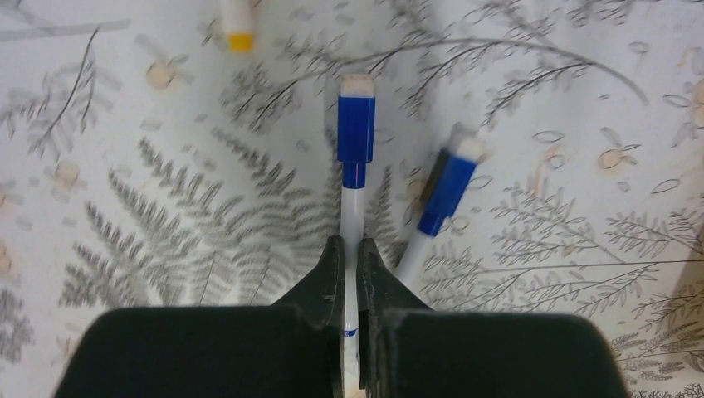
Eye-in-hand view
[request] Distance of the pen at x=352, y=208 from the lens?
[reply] ~139 mm
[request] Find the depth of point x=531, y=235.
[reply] ~155 mm
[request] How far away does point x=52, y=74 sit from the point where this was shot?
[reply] ~128 mm
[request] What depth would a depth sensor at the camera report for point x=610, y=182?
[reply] ~148 mm
